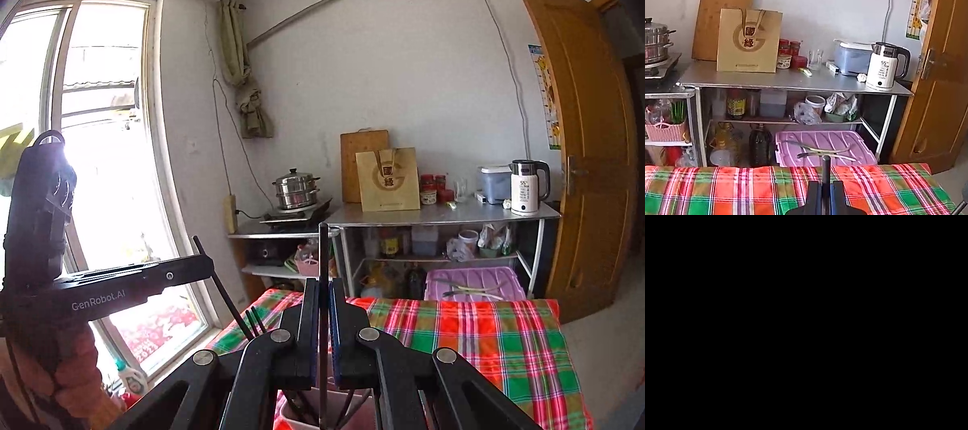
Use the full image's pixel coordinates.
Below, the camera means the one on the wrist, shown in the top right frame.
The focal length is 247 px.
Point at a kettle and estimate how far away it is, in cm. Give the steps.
Location: (884, 66)
Edge pixels: (884, 90), (892, 44)
Size in the image = sqrt((892 - 884)^2 + (90 - 44)^2) = 47 px
Actual size ≈ 23.8 cm
Depth = focal length * actual size / size in the image = 247 * 23.8 / 47 = 125.1 cm
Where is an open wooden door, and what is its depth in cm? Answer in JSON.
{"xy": [950, 36], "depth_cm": 125.2}
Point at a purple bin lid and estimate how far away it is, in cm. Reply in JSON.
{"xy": [793, 150], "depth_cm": 134.3}
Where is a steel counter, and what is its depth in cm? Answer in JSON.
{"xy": [798, 80], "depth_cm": 119.7}
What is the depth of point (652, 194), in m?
0.419
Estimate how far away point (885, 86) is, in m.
1.252
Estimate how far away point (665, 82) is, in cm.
96.9
